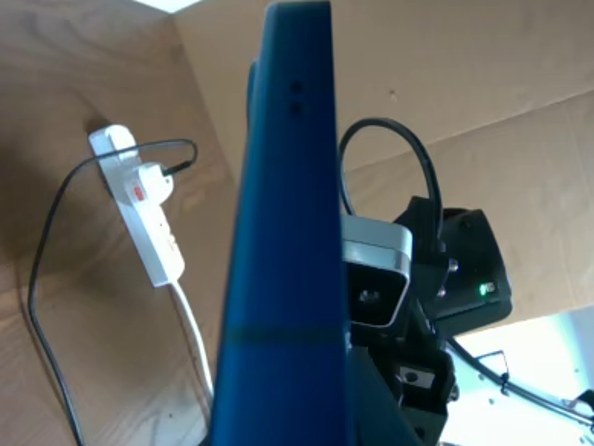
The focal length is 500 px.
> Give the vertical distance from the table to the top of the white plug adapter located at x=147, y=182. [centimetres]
6.3 centimetres
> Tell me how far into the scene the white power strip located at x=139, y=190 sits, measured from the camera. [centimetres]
58.5 centimetres
